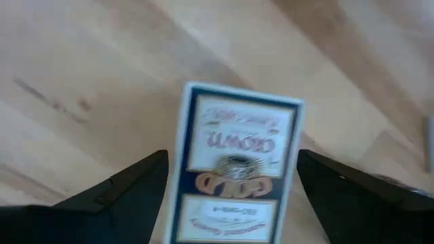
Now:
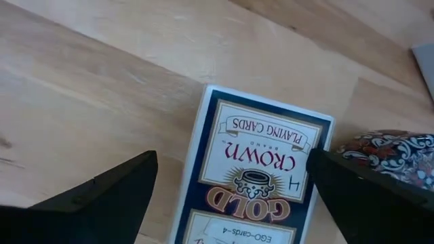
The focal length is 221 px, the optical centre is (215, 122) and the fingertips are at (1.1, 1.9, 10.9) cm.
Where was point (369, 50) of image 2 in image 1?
[396, 109]
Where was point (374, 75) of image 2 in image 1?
[394, 131]
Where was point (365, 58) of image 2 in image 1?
[392, 116]
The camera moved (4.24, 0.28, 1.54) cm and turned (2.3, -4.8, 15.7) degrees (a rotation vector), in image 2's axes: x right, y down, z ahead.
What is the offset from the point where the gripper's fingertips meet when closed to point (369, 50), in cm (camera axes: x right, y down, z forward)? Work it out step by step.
Match in image 1: (396, 109)
Lens distortion: small
Corrected for the turn = (396, 109) rotated by (-2.3, 4.8, -15.7) degrees = (418, 63)
Shift in x = 418 - 369 = 49 px
Pixels from centre = 418 - 215 = 203 px
Depth = (focal length * move right - pixels from centre * move ahead) / shift = (221 * 4.24 - 203 * 1.54) / 49 = (937.04 - 312.62) / 49 = 624.42 / 49 = 12.7 cm
Right of the camera ~ 9.0 cm
Down from the camera ~ -4.2 cm
From the fingertips = (right, down, depth) - fingertips = (9.0, -4.2, 12.7) - (1.1, 1.9, 10.9) = (7.9, -6.1, 1.8) cm
Is that point where the fingertips would close? no
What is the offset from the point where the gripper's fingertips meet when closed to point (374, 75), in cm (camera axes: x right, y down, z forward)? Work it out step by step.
Match in image 1: (394, 131)
Lens distortion: small
Corrected for the turn = (394, 131) rotated by (-2.3, 4.8, -15.7) degrees = (423, 86)
Shift in x = 423 - 374 = 49 px
Pixels from centre = 423 - 215 = 208 px
Depth = (focal length * move right - pixels from centre * move ahead) / shift = (221 * 4.24 - 208 * 1.54) / 49 = (937.04 - 320.32) / 49 = 616.72 / 49 = 12.6 cm
Right of the camera = (x - centre x) * depth / focal length = (374 - 215) * 12.6 / 221 = 9.1 cm
Down from the camera = (y - centre y) * depth / focal length = (75 - 122) * 12.6 / 221 = -2.7 cm
From the fingertips = (right, down, depth) - fingertips = (9.1, -2.7, 12.6) - (1.1, 1.9, 10.9) = (8.0, -4.6, 1.7) cm
Is that point where the fingertips would close? no
